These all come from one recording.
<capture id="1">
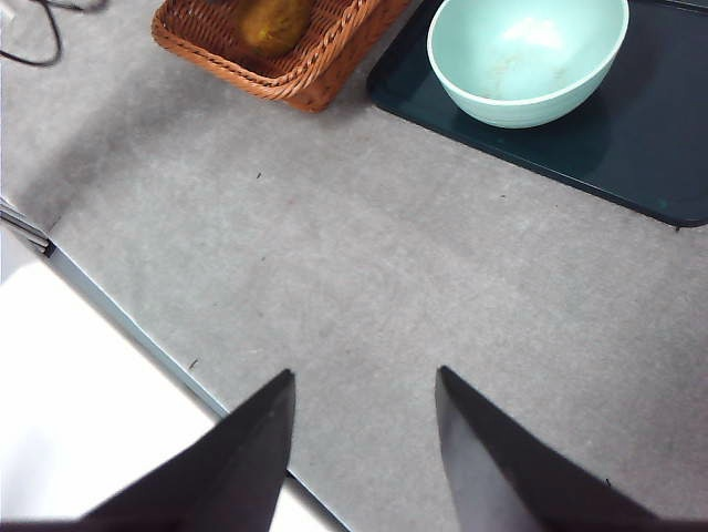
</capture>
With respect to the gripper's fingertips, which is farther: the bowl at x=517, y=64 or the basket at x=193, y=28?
the basket

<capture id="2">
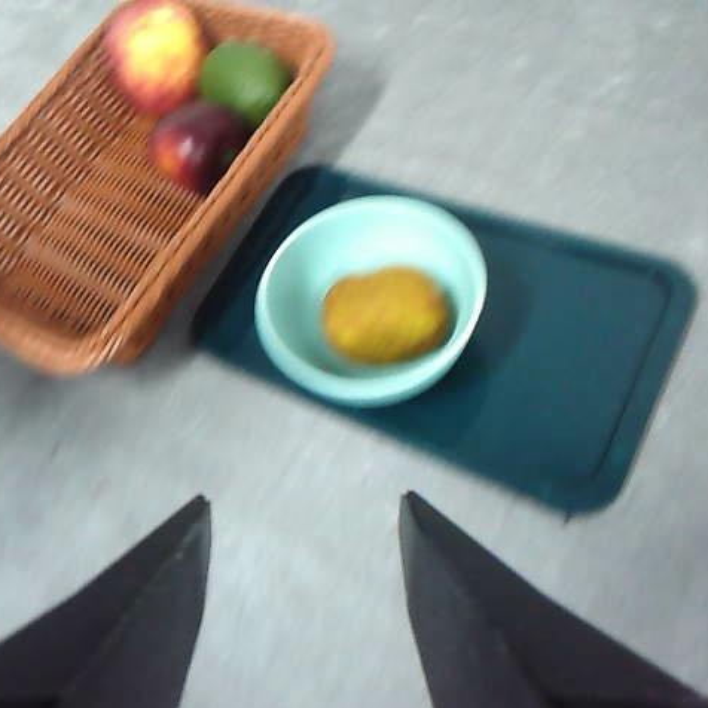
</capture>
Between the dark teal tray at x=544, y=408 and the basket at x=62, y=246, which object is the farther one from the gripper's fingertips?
the basket

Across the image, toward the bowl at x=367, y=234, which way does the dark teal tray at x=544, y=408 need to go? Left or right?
left

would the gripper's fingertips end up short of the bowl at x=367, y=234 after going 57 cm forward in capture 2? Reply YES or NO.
NO

